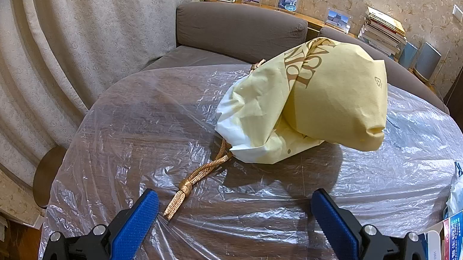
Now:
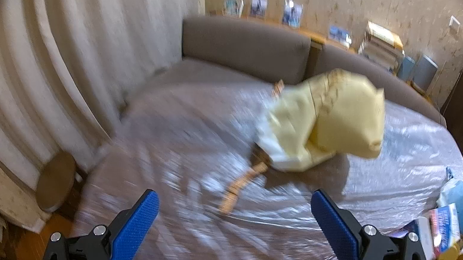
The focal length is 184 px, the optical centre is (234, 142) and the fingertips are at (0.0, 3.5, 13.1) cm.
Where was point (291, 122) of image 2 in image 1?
[257, 100]
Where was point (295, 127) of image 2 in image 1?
[262, 106]
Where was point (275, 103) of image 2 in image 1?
[242, 79]
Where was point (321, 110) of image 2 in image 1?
[296, 82]
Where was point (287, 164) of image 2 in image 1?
[252, 155]
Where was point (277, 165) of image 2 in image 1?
[239, 156]
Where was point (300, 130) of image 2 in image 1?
[268, 109]
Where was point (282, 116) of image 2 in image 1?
[247, 93]
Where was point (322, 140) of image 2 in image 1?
[301, 123]
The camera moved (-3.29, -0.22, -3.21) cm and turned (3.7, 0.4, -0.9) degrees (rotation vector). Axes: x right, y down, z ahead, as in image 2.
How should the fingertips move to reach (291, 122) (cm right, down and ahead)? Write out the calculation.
Match in image 1: (257, 100)
Lens distortion: small
Corrected for the turn = (257, 100) rotated by (-3.7, -0.4, 0.9) degrees = (256, 113)
Parallax in x = 256 - 291 = -35 px
Pixels from centre = 256 - 234 = 22 px
Depth = (focal length · move right - pixels from centre · move ahead) / parallax = (184 · (-3.29) - 22 · (-3.21)) / (-35) = (-605.36 - (-70.62)) / (-35) = -534.74 / (-35) = 15.3 cm
Right of the camera ≈ 4.9 cm
Down from the camera ≈ -1.7 cm
From the fingertips = (right, down, depth) - fingertips = (4.9, -1.7, 15.3) - (0.0, 3.5, 13.1) = (4.9, -5.2, 2.2) cm
Between the fingers? no
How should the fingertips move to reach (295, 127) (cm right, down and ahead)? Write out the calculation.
Match in image 1: (262, 106)
Lens distortion: small
Corrected for the turn = (262, 106) rotated by (-3.7, -0.4, 0.9) degrees = (261, 119)
Parallax in x = 261 - 295 = -34 px
Pixels from centre = 261 - 234 = 27 px
Depth = (focal length · move right - pixels from centre · move ahead) / parallax = (184 · (-3.29) - 27 · (-3.21)) / (-34) = (-605.36 - (-86.67)) / (-34) = -518.69 / (-34) = 15.3 cm
Right of the camera ≈ 5.3 cm
Down from the camera ≈ -1.3 cm
From the fingertips = (right, down, depth) - fingertips = (5.3, -1.3, 15.3) - (0.0, 3.5, 13.1) = (5.3, -4.8, 2.2) cm
Between the fingers? no
